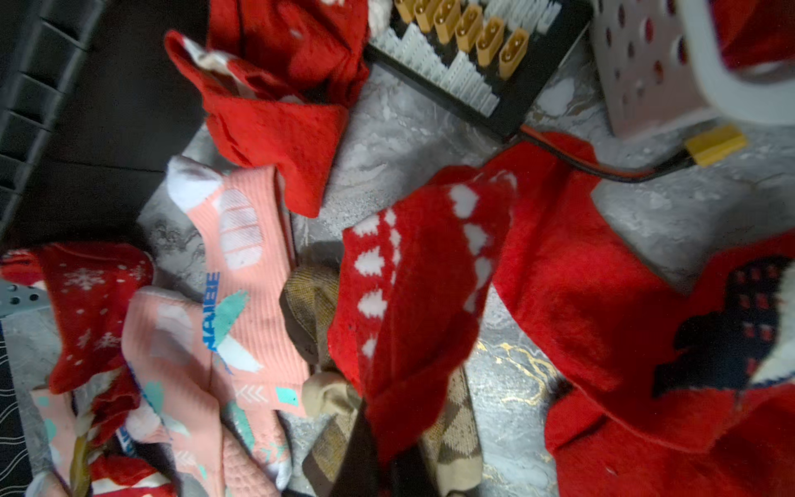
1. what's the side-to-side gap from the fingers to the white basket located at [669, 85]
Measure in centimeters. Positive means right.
9.6
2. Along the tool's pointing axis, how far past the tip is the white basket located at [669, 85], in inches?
1.8
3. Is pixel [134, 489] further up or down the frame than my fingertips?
down
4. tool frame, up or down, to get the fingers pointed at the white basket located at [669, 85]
up
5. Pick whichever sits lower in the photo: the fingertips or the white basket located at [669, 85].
the fingertips
